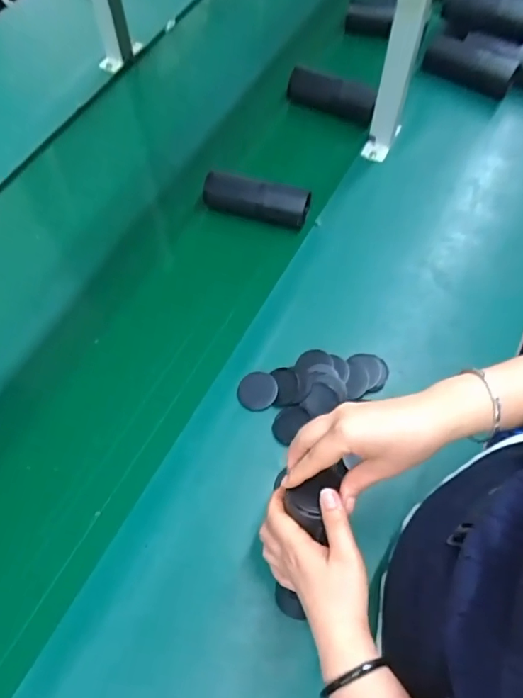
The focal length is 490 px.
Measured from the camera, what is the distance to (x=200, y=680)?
0.479 m

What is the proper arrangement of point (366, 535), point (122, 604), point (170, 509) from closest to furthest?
point (122, 604) < point (170, 509) < point (366, 535)

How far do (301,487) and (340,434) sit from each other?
0.232 feet

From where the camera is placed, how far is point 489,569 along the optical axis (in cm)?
28.3

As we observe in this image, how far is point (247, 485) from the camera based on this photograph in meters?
0.585

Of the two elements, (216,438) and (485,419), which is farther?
(216,438)

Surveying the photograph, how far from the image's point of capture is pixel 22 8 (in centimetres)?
128.6

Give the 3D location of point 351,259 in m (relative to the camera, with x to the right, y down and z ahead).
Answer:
(0.139, -0.135, 0.776)

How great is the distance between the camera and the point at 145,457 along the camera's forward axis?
627mm

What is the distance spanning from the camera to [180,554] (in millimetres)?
553

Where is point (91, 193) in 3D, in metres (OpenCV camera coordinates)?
(-0.469, -0.423, 1.392)

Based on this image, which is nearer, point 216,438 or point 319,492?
point 319,492

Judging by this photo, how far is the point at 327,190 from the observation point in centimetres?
117.0

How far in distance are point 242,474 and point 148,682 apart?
0.242 metres

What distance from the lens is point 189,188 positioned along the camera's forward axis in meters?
1.328

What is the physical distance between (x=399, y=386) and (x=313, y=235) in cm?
29.4

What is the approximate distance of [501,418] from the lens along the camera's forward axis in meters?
0.376

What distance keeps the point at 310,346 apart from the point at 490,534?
0.389 metres

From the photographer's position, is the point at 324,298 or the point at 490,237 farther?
the point at 490,237

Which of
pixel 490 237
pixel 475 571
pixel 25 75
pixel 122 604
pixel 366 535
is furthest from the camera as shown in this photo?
pixel 25 75

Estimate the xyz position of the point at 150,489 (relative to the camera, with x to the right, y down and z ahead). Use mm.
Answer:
(-138, 176, 598)

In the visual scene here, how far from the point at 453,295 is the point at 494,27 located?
1.961ft

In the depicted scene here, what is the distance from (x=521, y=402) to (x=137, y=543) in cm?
43.5
